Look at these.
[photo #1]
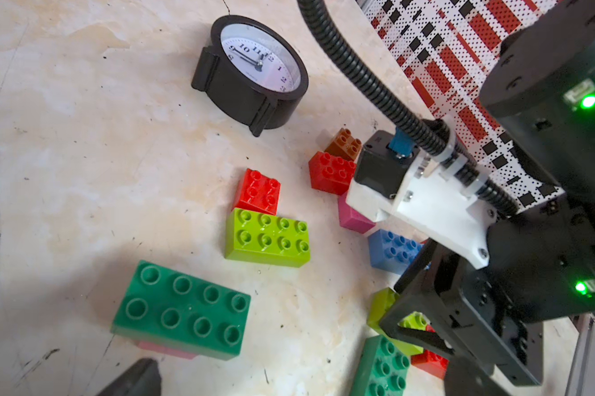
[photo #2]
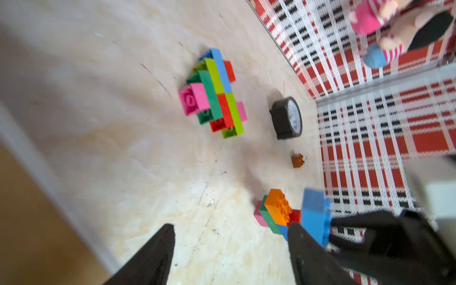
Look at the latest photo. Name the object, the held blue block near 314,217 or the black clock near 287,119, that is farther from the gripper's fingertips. The black clock
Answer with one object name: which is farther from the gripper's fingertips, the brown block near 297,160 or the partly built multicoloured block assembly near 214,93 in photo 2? The brown block
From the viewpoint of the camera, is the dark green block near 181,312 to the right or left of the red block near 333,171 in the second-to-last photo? Left
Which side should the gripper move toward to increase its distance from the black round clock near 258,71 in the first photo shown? Right
